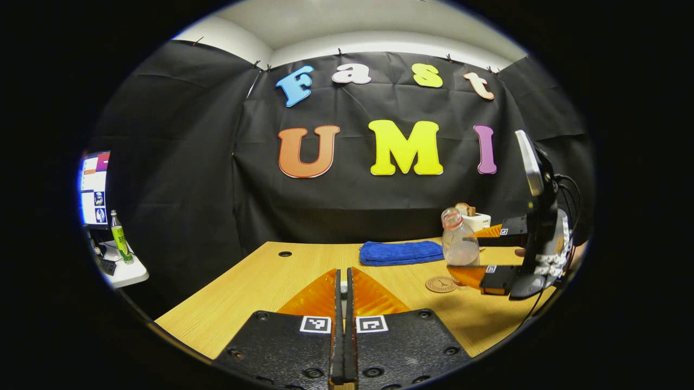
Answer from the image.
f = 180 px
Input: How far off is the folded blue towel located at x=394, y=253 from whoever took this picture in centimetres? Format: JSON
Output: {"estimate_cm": 52.7}
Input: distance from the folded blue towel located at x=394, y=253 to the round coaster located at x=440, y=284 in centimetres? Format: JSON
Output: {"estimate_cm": 21.3}
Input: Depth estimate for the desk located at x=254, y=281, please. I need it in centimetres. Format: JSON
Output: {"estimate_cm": 34.8}
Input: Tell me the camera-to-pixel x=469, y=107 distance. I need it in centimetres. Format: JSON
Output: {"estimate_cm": 61.8}
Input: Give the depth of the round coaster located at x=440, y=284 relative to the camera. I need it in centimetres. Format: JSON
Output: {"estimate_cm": 33.3}
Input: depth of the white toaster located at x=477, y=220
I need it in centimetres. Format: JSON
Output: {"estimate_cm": 46.8}
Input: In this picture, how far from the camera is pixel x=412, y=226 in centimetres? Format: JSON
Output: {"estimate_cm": 68.9}
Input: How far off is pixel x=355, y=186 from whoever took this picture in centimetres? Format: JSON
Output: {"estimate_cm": 69.3}
